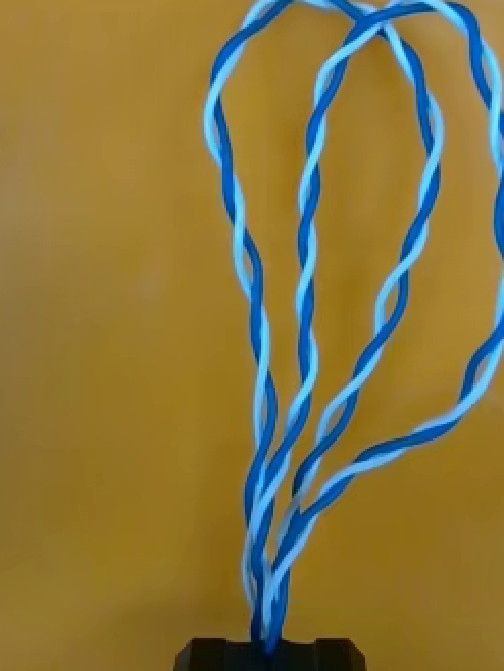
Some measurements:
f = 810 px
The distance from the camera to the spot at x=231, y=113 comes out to ten centimetres.
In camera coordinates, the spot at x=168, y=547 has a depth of twelve centimetres.
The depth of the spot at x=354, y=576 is twelve centimetres.
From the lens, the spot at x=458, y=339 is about eleven centimetres away.
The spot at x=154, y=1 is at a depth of ten centimetres.
